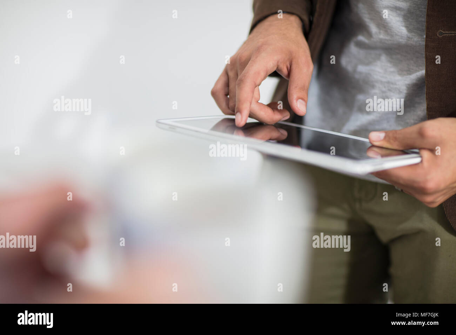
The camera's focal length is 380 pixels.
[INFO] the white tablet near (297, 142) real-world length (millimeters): 245
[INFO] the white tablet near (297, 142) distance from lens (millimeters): 350
